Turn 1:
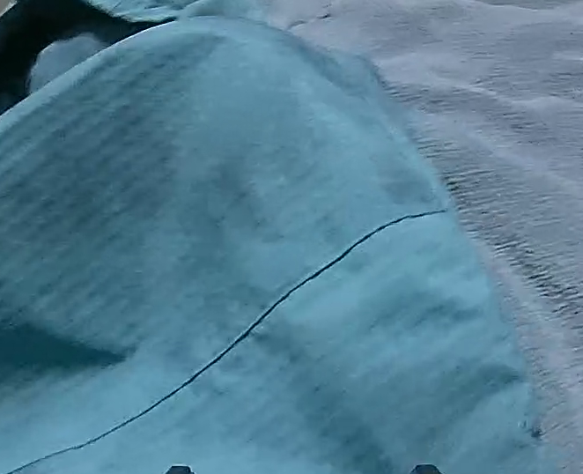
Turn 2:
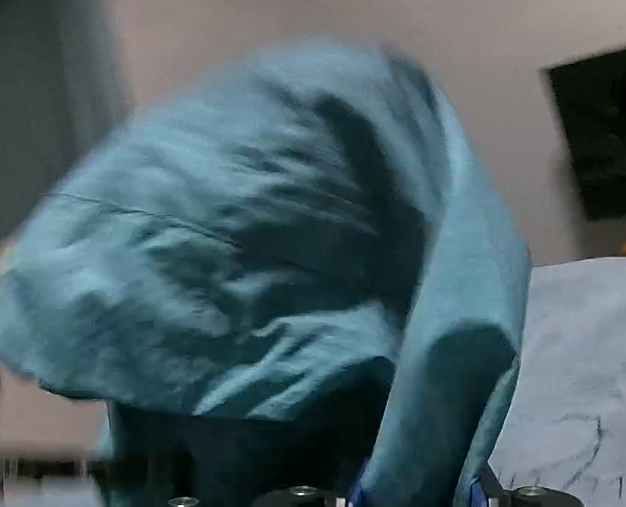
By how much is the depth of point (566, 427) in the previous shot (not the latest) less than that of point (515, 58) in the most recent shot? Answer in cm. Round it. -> 157 cm
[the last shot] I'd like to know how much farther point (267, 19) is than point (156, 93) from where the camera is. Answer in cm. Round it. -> roughly 40 cm
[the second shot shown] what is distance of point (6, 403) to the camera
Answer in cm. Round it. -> roughly 143 cm
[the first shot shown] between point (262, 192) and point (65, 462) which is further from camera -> point (262, 192)
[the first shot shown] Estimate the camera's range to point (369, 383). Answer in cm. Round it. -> roughly 17 cm
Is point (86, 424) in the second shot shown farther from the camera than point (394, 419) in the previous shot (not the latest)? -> yes
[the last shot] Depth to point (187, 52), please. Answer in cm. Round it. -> roughly 220 cm
